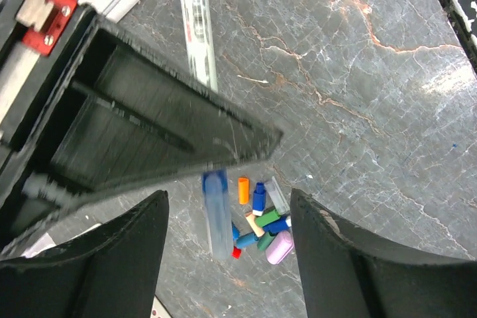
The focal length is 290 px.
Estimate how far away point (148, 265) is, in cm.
11.2
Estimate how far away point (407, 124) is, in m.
0.253
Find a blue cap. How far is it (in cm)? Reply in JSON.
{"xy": [260, 195], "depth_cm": 33.0}
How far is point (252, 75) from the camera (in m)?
0.294
